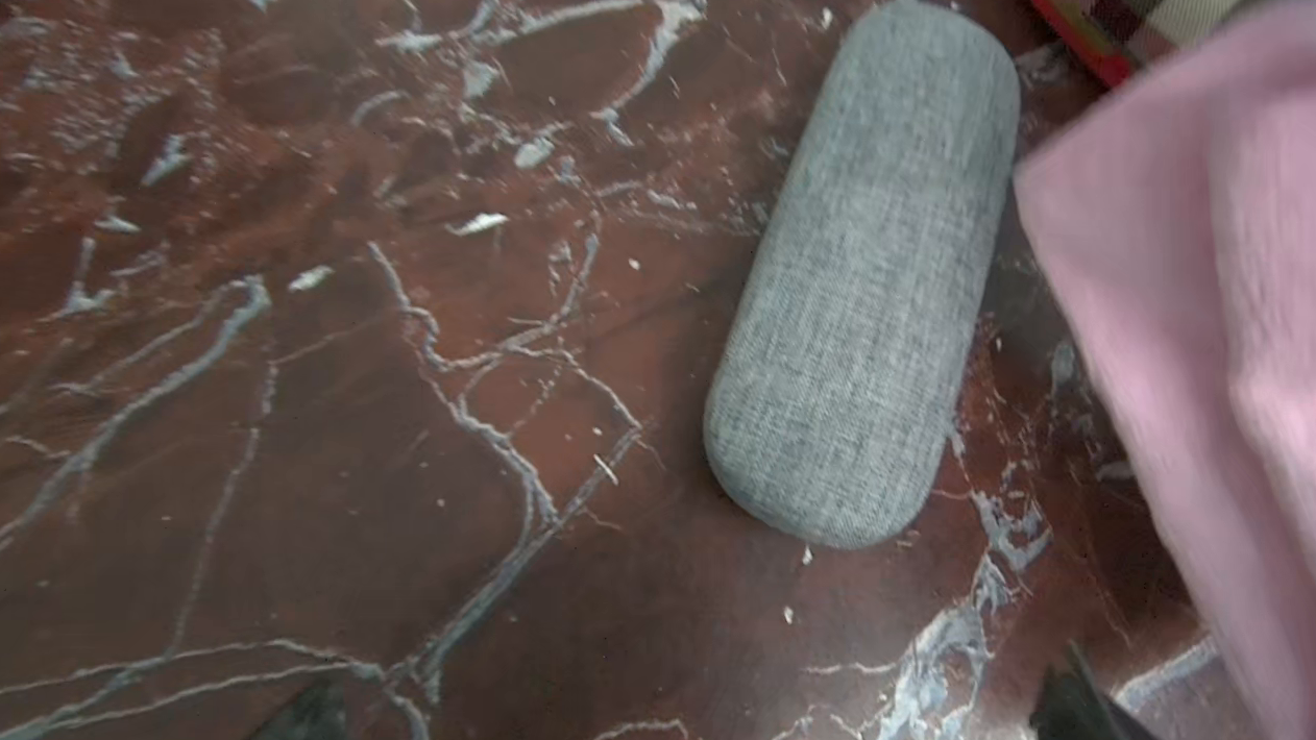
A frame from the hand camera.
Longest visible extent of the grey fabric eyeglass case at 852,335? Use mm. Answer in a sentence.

Tip to tip, the grey fabric eyeglass case at 852,335 measures about 158 millimetres.

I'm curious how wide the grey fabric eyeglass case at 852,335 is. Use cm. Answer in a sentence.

Edge to edge, the grey fabric eyeglass case at 852,335 spans 6.0 centimetres.

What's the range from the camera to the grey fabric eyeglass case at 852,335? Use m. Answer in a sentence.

Measured from the camera, the grey fabric eyeglass case at 852,335 is 0.180 metres away.

